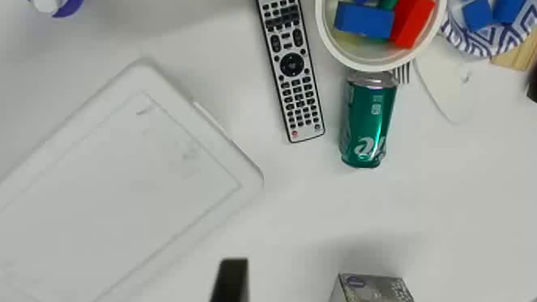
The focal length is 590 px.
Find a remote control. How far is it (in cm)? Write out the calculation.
Pixel: (279, 4)
Edge pixels: (271, 64), (310, 56)
Apparent size = sqrt((310 - 271)^2 + (64 - 56)^2) = 40 px
True size ≈ 5.0 cm
Distance from the camera = focal length * true size / apparent size = 590 * 5.0 / 40 = 73.8 cm
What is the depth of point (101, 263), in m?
0.717
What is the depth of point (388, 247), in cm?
93.6
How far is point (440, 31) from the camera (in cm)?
76.3
